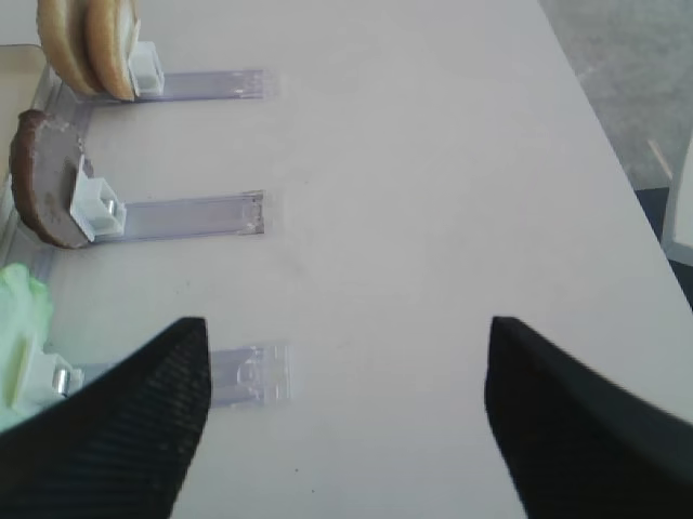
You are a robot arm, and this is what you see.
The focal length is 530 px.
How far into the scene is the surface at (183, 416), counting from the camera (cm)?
10.5 cm
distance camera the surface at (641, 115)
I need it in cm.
150.8 cm
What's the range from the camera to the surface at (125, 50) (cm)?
42.3 cm
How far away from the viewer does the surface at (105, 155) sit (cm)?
43.1 cm
